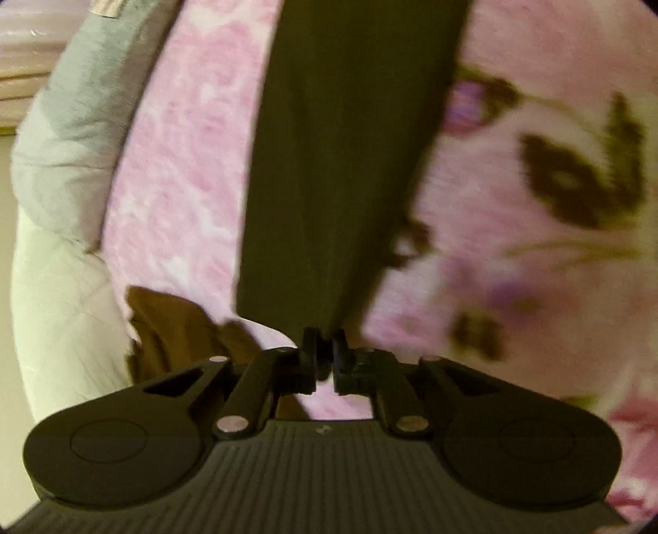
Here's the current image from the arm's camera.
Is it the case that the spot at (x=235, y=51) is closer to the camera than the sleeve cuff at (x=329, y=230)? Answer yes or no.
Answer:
no
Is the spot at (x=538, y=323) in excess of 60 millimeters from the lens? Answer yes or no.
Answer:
yes
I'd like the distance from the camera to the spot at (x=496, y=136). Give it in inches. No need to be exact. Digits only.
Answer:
4
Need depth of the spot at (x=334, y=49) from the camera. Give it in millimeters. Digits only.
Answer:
142
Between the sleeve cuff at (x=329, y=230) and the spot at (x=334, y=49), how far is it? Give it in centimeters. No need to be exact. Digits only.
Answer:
10
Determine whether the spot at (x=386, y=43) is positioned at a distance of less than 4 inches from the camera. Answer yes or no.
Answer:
no
